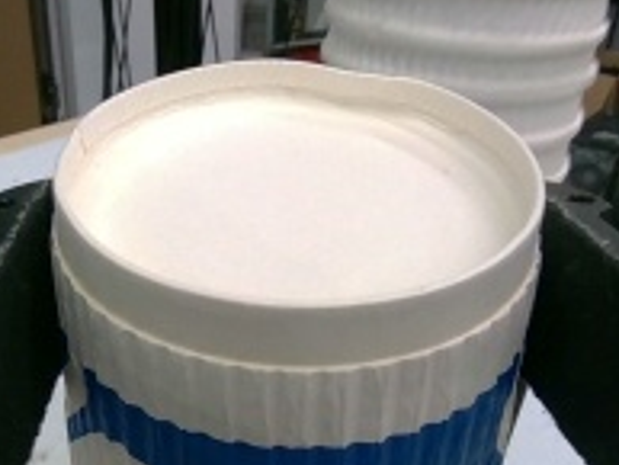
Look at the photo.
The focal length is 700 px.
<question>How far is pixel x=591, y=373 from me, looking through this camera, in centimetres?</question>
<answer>8.8</answer>
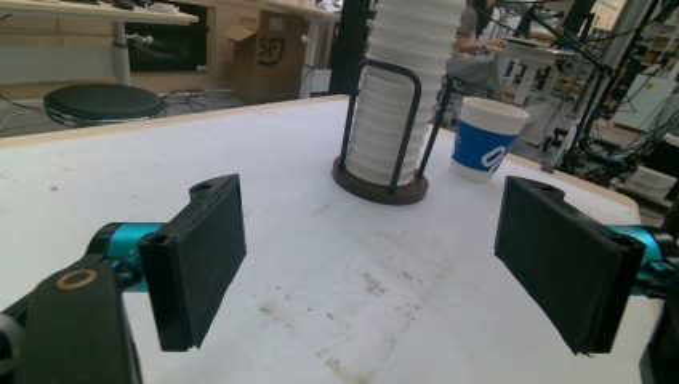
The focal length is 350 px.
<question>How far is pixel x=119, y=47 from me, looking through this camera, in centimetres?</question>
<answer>166.5</answer>
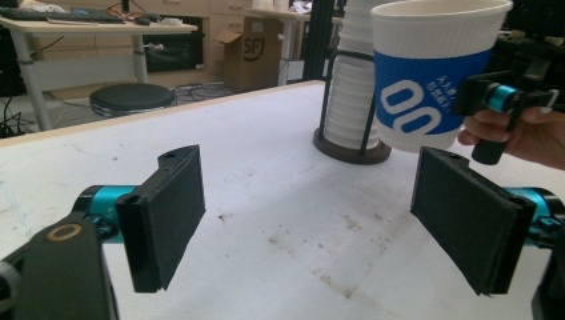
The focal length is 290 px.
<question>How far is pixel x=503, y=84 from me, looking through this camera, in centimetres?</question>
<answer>17.9</answer>
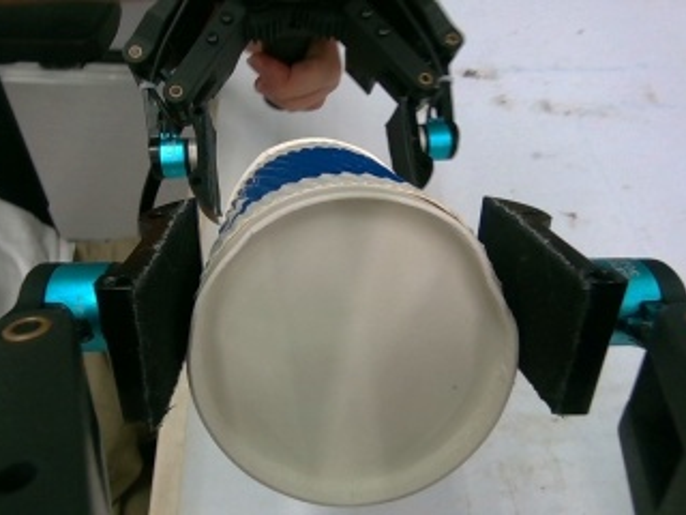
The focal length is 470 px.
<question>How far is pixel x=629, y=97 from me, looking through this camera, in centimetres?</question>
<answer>42.9</answer>
